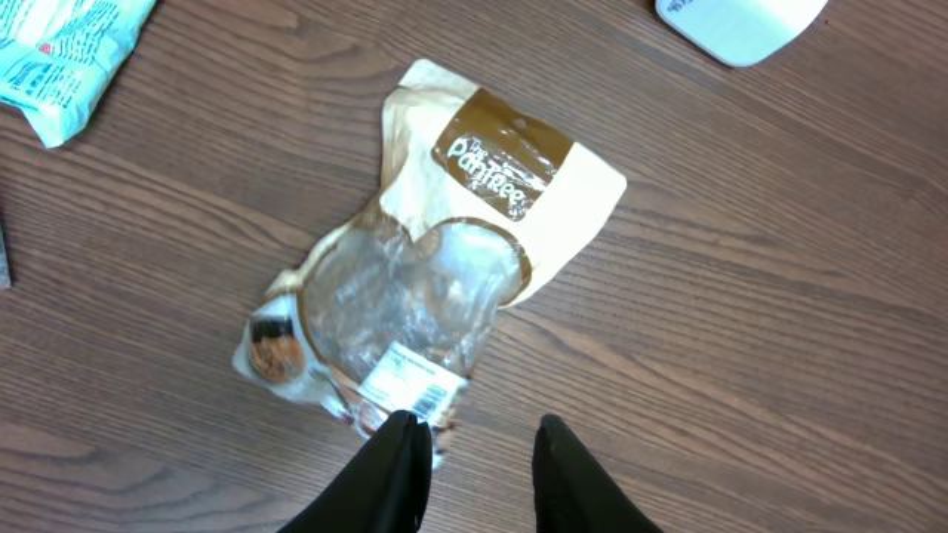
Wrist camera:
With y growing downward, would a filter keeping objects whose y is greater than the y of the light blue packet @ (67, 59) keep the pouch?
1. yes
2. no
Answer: 1.
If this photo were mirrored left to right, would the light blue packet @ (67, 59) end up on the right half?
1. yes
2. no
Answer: 1.
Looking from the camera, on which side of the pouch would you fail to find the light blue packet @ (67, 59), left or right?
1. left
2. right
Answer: 2.
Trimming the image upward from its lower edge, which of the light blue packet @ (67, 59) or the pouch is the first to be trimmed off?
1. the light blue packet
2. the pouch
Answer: 2.
